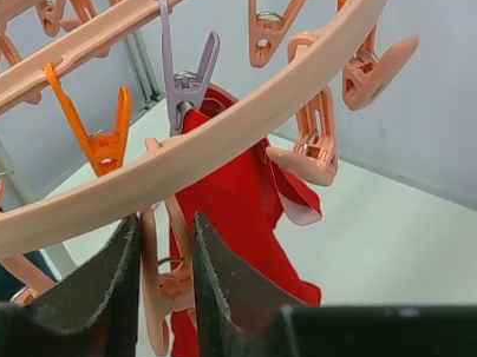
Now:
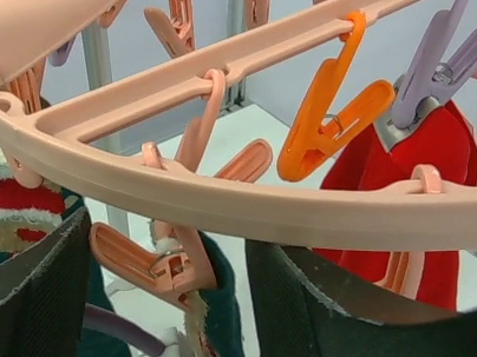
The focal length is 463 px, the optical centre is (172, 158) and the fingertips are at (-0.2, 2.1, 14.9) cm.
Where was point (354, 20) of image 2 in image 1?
[45, 71]
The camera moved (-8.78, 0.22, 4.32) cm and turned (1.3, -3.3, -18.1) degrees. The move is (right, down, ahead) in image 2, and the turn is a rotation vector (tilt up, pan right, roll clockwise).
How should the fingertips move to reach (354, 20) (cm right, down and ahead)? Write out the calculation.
Match in image 1: (45, 71)
Lens distortion: small
Corrected for the turn = (45, 71) rotated by (-1.3, 3.3, 18.1) degrees = (104, 52)
Shift in x = 104 - 354 = -250 px
Pixels from centre = 104 - 172 = -68 px
Depth = (focal length * move right - pixels from centre * move ahead) / shift = (463 * (-8.78) - (-68) * 4.32) / (-250) = (-4065.14 - (-293.76)) / (-250) = -3771.38 / (-250) = 15.1 cm
Right of the camera = (x - centre x) * depth / focal length = (354 - 172) * 15.1 / 463 = 5.9 cm
Down from the camera = (y - centre y) * depth / focal length = (20 - 158) * 15.1 / 463 = -4.5 cm
From the fingertips = (right, down, depth) - fingertips = (5.9, -4.5, 15.1) - (-0.2, 2.1, 14.9) = (6.1, -6.6, 0.2) cm
Would the fingertips close on that exact spot? no
